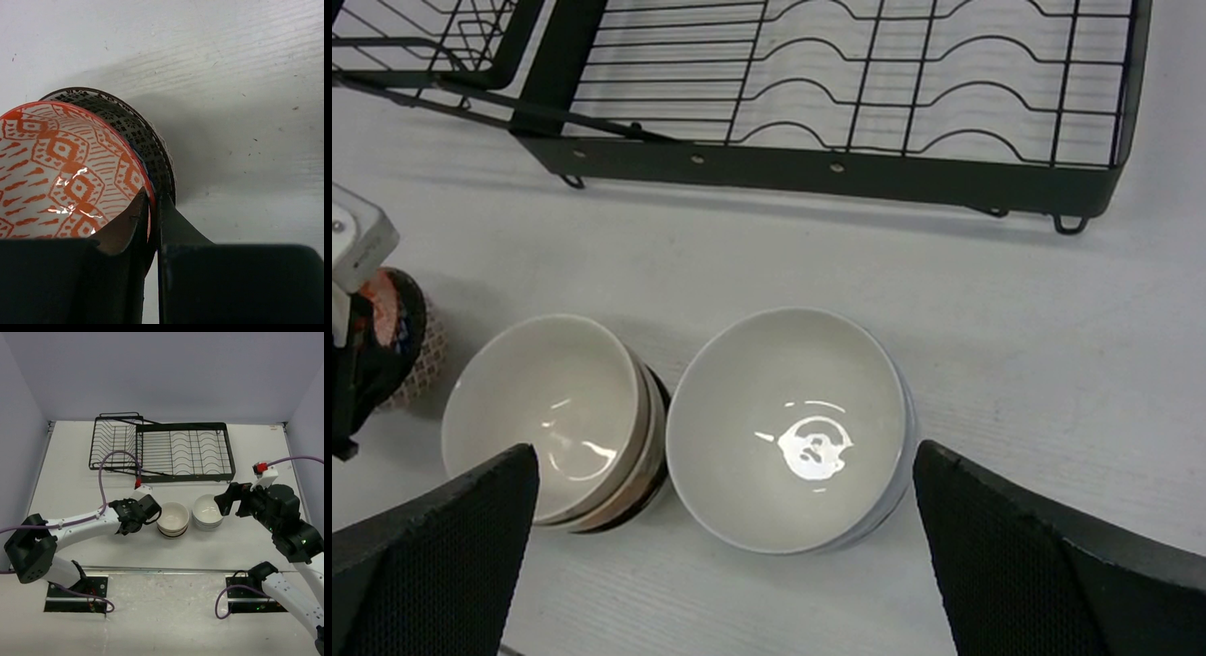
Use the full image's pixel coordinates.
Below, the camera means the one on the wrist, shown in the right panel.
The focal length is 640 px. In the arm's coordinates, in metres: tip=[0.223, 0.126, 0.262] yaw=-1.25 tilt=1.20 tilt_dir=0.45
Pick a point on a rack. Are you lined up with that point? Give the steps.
Rack: pixel (848, 69)
Where the gripper would land if it went straight down: (864, 519)
Gap right in the picture ≈ 0.011 m (measured in the arm's xy plane; from this camera angle, the point appears left of the landing spot)
Gap up in the picture ≈ 0.318 m
Picture right, in the arm's axes = (cos(yaw), sin(yaw)) = (cos(-1.25), sin(-1.25)) = (0.315, -0.949)
Picture up, in the arm's axes = (-sin(yaw), cos(yaw)) = (0.949, 0.315)
Move = gap right × picture right + gap up × picture up = 0.011 × (0.315, -0.949) + 0.318 × (0.949, 0.315) = (0.305, 0.090) m
Target = tip + move = (0.223, 0.126) + (0.305, 0.090) = (0.528, 0.216) m
Length of the move = √(0.305² + 0.090²) = 0.318 m
Lined up (within 0.02 m)? 0.318 ≥ 0.02, so no
